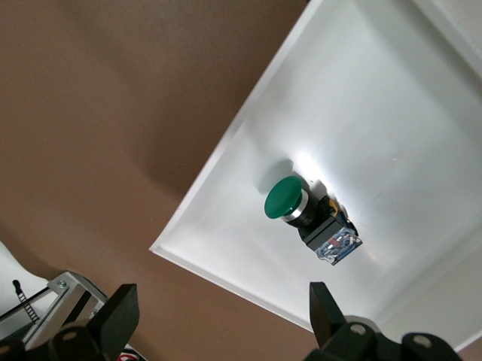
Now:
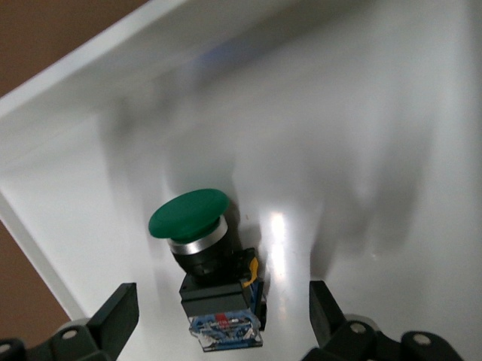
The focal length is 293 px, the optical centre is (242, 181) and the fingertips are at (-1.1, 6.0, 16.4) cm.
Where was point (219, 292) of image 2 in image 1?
[323, 227]
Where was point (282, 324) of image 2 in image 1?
[367, 227]
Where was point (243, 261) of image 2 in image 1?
[325, 205]
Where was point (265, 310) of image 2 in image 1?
[352, 224]
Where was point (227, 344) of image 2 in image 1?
[343, 253]
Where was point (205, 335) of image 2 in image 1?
[329, 255]
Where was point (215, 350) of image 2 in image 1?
[338, 260]
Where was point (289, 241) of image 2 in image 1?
[342, 180]
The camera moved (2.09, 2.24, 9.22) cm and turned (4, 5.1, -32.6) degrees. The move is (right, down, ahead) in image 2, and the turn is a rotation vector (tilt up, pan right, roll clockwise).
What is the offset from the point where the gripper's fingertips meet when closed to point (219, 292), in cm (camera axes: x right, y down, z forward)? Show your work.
Same point in image 1: (323, 227)
Lens distortion: small
Without the rotation = (323, 227) rotated by (-4, -5.1, 32.6) degrees = (255, 276)
Parallax in x = 255 - 219 = 36 px
Pixels from centre = 255 - 242 = 13 px
Depth = (focal length * move right - pixels from centre * move ahead) / parallax = (293 * 2.09 - 13 * 9.22) / 36 = (612.37 - 119.86) / 36 = 492.51 / 36 = 13.7 cm
Right of the camera = (x - centre x) * depth / focal length = (219 - 242) * 13.7 / 293 = -1.1 cm
Down from the camera = (y - centre y) * depth / focal length = (292 - 181) * 13.7 / 293 = 5.2 cm
Offset = (right, down, depth) - fingertips = (-1.1, 5.2, 13.7) - (-1.1, 6.0, 16.4) = (0.0, -0.8, -2.7) cm
Would closing now pinch that exact spot? maybe
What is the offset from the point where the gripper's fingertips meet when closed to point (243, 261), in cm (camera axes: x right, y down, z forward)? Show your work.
Same point in image 1: (325, 205)
Lens distortion: small
Without the rotation = (325, 205) rotated by (-4, -5.1, 32.6) degrees = (268, 258)
Parallax in x = 268 - 243 = 25 px
Pixels from centre = 268 - 242 = 26 px
Depth = (focal length * move right - pixels from centre * move ahead) / parallax = (293 * 2.09 - 26 * 9.22) / 25 = (612.37 - 239.72) / 25 = 372.65 / 25 = 14.9 cm
Right of the camera = (x - centre x) * depth / focal length = (243 - 242) * 14.9 / 293 = 0.1 cm
Down from the camera = (y - centre y) * depth / focal length = (261 - 181) * 14.9 / 293 = 4.1 cm
Offset = (right, down, depth) - fingertips = (0.1, 4.1, 14.9) - (-1.1, 6.0, 16.4) = (1.2, -1.9, -1.5) cm
Would closing now pinch that exact spot? no
